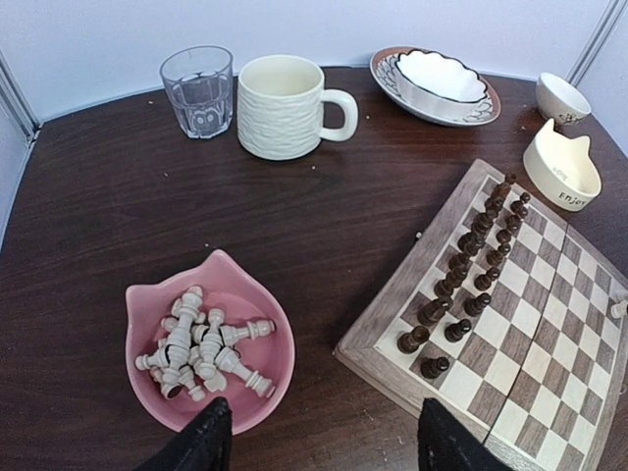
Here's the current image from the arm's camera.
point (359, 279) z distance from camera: 298 millimeters
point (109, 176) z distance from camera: 333 millimeters
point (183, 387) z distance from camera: 222 millimeters
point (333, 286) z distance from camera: 292 millimeters
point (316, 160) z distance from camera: 367 millimeters
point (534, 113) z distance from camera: 499 millimeters
